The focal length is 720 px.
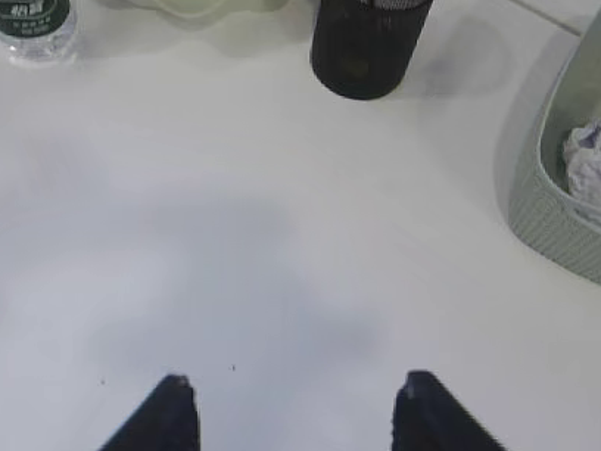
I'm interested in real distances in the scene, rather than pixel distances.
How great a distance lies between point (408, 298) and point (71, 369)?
0.756 ft

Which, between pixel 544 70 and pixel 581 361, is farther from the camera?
pixel 544 70

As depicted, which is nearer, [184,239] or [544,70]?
[184,239]

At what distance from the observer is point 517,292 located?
517mm

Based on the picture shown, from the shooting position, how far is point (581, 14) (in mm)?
645

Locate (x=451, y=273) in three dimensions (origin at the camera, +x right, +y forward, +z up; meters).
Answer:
(0.108, 0.518, -0.034)

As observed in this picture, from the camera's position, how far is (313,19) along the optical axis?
61.2cm

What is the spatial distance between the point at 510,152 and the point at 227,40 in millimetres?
244

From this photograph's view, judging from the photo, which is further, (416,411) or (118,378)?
(118,378)

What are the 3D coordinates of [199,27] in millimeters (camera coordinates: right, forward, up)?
(-83, 598, 162)

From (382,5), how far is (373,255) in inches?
8.27

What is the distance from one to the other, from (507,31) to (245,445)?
1.348 feet

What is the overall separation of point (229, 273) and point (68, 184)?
0.439 feet

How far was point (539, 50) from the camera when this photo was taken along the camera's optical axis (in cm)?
62.1

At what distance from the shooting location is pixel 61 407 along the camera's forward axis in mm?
451

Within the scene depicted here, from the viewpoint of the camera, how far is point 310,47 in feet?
1.966

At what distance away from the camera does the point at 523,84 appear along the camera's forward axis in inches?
23.72

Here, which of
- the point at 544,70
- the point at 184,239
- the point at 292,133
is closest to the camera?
the point at 184,239

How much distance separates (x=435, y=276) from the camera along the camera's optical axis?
516 millimetres

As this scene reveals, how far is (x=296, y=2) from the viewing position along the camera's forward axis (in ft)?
2.033

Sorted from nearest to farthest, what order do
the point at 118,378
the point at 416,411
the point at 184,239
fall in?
the point at 416,411, the point at 118,378, the point at 184,239

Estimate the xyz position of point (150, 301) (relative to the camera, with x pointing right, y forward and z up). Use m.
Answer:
(-0.101, 0.487, -0.051)

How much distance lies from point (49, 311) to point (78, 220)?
0.069 meters
